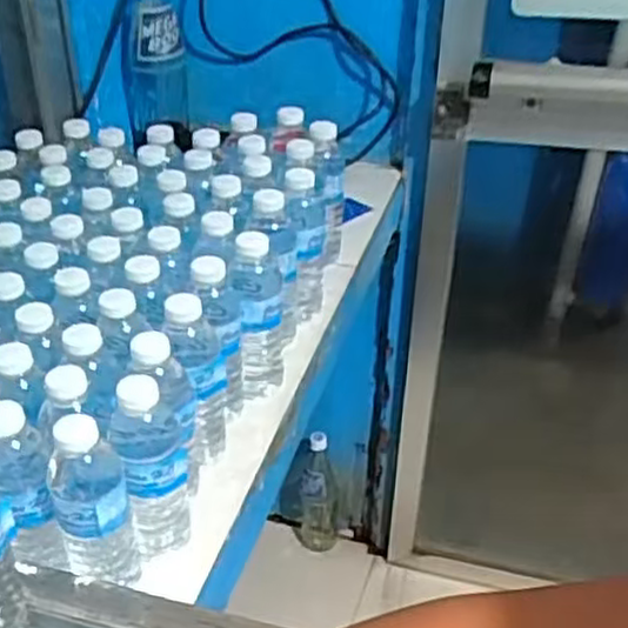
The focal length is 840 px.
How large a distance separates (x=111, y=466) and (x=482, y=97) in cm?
76.6

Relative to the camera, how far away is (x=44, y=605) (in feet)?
1.95

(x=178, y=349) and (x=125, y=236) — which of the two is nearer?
(x=178, y=349)

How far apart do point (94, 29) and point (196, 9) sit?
0.17m

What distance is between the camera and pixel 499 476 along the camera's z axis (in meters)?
2.17

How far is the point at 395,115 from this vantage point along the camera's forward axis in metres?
1.34

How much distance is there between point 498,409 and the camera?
2.28 metres

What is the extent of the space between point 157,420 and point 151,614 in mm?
151

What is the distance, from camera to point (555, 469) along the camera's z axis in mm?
2185

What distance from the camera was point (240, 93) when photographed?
4.446ft

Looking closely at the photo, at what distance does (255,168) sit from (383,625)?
637 millimetres

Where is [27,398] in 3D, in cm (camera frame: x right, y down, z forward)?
(-23.2, 6.8, 65.7)

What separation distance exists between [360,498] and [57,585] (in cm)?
112.7

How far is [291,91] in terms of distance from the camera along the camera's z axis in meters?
1.35

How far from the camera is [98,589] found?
0.61m

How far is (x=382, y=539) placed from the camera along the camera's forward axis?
1760 millimetres

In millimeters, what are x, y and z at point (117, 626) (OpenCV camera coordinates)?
(-146, 232, 587)

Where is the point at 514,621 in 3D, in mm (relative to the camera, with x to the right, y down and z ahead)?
(89, 138, 370)

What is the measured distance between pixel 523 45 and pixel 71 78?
2.041 feet
